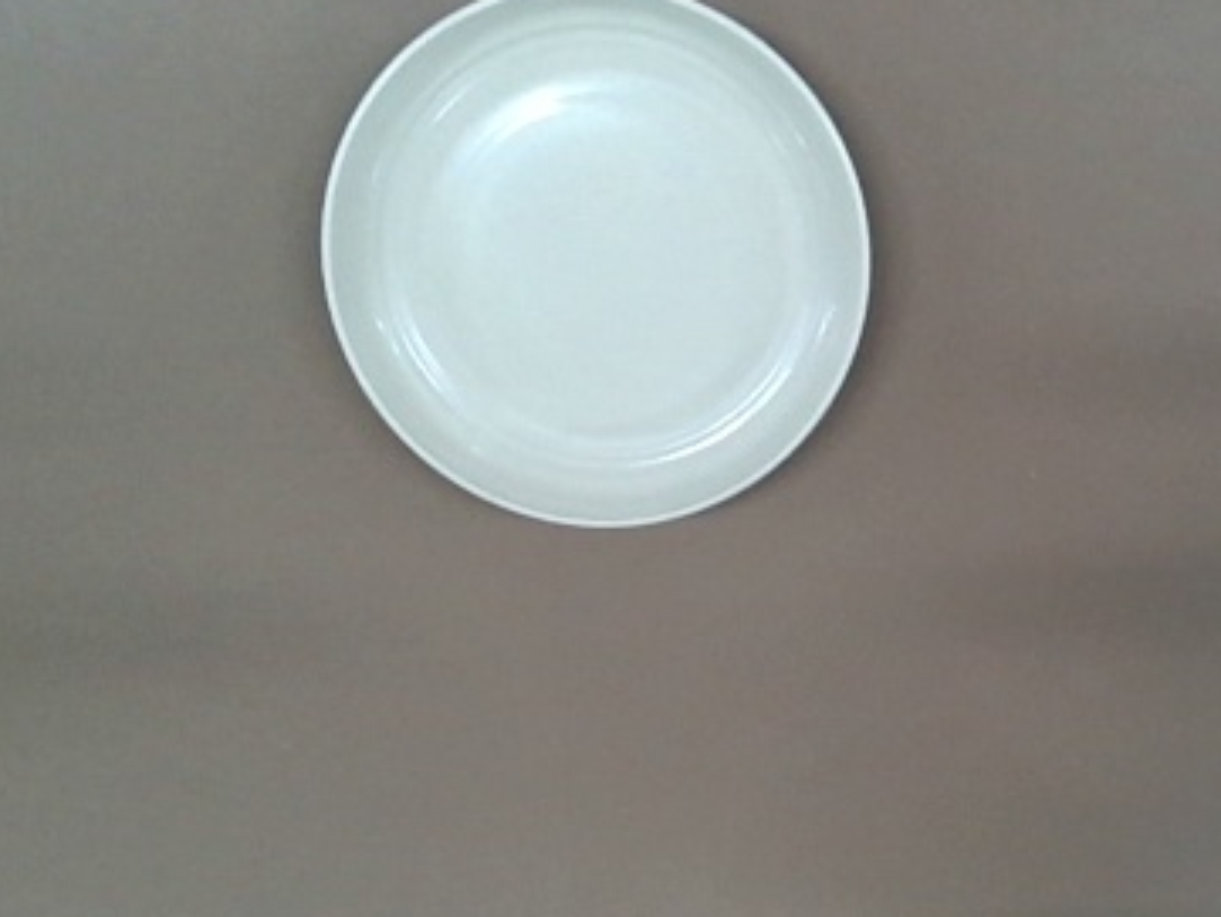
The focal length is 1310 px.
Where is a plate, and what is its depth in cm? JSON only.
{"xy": [600, 211], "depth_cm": 49.0}
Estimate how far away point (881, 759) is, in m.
0.57
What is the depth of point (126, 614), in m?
0.54
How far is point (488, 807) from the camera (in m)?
0.58
